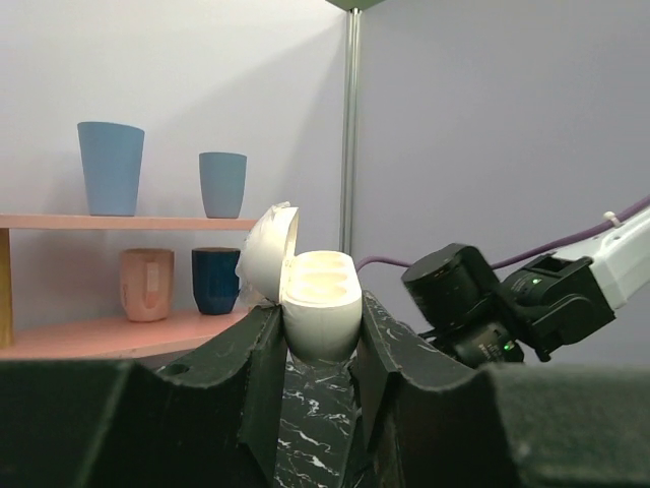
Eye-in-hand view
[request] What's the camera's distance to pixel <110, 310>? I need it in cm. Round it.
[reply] 69 centimeters
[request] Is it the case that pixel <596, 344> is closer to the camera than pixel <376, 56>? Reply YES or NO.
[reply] YES
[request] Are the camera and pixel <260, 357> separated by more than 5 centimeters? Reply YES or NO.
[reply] YES
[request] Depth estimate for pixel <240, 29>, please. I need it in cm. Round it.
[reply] 83 centimeters
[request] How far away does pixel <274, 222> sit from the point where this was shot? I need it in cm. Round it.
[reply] 13 centimeters
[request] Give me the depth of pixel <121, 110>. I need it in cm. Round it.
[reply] 68 centimeters
